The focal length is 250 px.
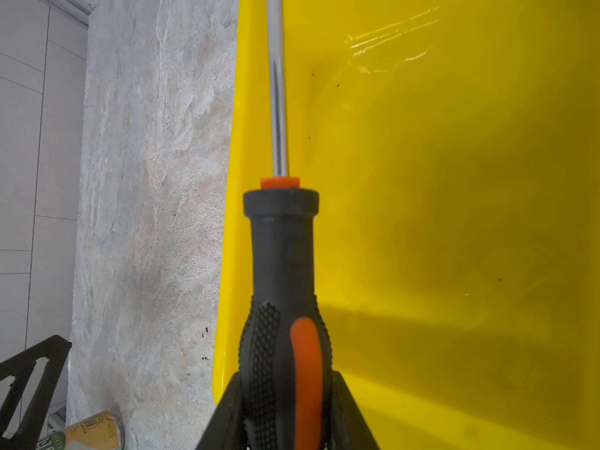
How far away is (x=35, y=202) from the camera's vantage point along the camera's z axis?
460 mm

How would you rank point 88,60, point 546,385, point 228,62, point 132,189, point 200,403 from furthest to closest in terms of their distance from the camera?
point 88,60
point 132,189
point 228,62
point 200,403
point 546,385

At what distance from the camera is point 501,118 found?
0.470 feet

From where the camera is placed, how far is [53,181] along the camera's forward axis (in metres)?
0.485

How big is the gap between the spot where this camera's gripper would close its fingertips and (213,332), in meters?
0.192

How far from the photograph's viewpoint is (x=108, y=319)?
1.242 ft

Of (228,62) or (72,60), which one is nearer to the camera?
(228,62)

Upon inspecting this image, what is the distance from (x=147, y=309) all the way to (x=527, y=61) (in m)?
0.412

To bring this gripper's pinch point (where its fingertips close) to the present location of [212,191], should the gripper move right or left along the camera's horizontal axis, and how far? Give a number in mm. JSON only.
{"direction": "left", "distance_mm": 92}

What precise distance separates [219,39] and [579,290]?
1.164ft

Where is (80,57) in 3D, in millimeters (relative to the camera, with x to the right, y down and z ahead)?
(-473, -337, 542)

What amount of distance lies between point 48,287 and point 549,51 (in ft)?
2.343

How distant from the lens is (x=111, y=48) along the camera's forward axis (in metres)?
0.442

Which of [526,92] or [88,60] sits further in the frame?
[88,60]

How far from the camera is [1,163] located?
16.93 inches

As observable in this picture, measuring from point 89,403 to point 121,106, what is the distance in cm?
46.3

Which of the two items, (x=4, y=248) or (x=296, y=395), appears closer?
(x=296, y=395)

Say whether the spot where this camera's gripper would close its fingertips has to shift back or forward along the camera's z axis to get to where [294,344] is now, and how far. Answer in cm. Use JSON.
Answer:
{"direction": "back", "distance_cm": 2.6}

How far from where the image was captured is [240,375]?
6.9 cm

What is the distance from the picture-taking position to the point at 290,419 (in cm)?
6.3

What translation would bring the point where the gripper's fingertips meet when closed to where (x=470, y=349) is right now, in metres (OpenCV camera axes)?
(0.098, 0.010, 0.048)

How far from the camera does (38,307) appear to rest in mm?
444

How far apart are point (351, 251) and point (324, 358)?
0.370ft

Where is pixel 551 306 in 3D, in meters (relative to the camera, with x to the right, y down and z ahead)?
(0.123, 0.038, 0.127)

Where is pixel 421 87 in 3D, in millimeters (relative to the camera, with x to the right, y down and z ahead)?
(76, -80, 165)

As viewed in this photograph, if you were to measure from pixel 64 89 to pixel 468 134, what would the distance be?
2.363ft

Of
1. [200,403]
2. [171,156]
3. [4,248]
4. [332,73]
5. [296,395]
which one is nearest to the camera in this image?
[296,395]
